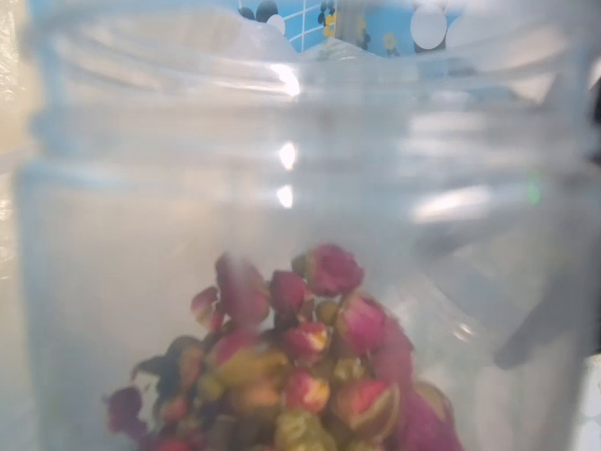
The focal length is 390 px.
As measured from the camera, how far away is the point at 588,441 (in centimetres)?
32.5

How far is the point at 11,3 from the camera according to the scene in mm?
255

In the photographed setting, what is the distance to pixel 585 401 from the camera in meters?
0.346

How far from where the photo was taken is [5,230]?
0.400 ft

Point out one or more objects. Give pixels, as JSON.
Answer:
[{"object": "dried flower tea", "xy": [290, 432]}]
